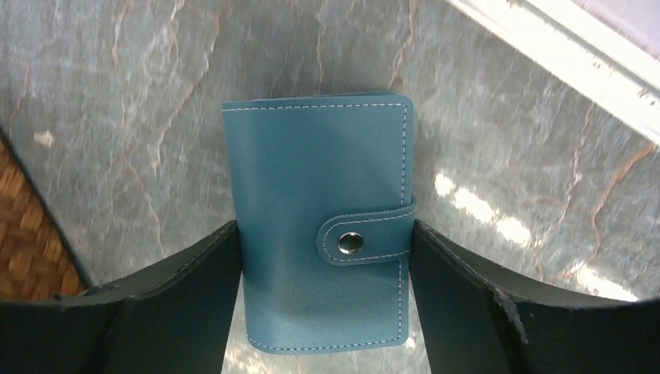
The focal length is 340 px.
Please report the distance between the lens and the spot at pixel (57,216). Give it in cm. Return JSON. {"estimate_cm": 17.0}
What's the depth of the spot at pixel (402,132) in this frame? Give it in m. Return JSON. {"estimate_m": 0.123}
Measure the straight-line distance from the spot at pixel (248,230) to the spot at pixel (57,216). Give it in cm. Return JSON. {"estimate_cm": 11.5}
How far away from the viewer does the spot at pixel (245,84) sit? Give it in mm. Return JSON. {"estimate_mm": 149}
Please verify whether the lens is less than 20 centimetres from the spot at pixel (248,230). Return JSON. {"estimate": true}
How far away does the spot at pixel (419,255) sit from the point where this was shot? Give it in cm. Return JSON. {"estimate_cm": 12.6}
